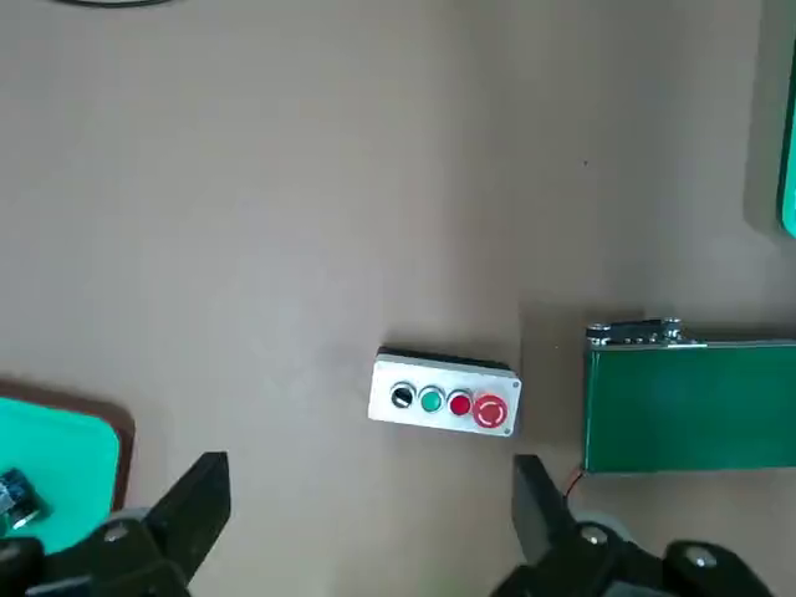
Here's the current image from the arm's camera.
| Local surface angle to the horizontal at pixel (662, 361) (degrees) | 1° |
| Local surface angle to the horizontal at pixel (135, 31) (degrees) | 0° |
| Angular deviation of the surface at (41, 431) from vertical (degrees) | 89° |
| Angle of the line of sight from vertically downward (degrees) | 8° |
